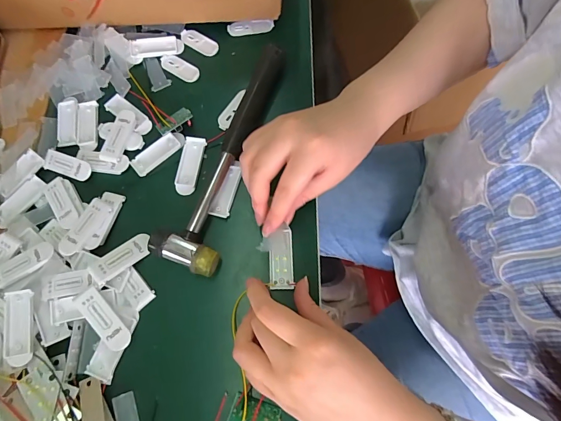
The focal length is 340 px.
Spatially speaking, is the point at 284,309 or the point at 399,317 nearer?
the point at 284,309

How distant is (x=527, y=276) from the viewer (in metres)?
0.231

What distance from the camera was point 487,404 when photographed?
410mm

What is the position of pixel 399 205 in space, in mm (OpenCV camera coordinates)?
(155, -7, 476)

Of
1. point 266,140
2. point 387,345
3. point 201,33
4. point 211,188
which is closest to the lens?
point 266,140

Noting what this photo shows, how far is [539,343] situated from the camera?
0.736 ft

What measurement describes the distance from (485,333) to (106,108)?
40.2cm

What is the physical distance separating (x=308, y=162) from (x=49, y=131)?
27.9 cm

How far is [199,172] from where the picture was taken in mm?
325

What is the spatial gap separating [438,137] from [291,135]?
344 millimetres

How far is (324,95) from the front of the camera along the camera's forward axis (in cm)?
142.0

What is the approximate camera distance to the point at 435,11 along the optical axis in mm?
337

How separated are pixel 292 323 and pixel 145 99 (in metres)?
0.270

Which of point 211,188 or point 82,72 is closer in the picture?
point 211,188

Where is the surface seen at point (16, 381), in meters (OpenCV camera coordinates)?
(-0.205, 0.133, 0.247)

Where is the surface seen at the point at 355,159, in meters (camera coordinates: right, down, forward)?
(0.057, -0.040, 0.277)

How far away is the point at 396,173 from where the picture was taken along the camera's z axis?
484 mm

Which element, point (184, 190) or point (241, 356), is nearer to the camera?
point (241, 356)

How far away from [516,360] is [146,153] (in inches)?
13.31

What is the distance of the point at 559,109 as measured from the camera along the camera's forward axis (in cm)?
20.8

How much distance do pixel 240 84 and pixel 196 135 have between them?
0.074m

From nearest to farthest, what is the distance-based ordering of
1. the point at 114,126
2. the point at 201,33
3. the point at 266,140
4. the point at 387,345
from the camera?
the point at 266,140 < the point at 114,126 < the point at 201,33 < the point at 387,345

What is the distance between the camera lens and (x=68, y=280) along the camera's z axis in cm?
27.4
